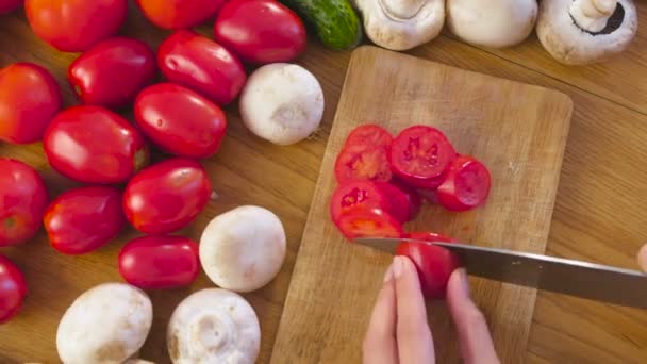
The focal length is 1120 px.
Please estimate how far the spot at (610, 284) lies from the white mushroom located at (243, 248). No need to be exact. roughly 22 cm
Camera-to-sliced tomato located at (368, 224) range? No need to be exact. Around 69 cm.
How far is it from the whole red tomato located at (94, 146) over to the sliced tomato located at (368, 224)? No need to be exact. Somewhere around 18 cm.
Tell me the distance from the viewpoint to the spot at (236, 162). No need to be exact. 73 cm, roughly.
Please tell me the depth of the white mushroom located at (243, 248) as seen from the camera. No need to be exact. It's roughly 69 cm from the lens.
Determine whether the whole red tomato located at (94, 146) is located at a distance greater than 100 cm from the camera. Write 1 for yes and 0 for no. 0
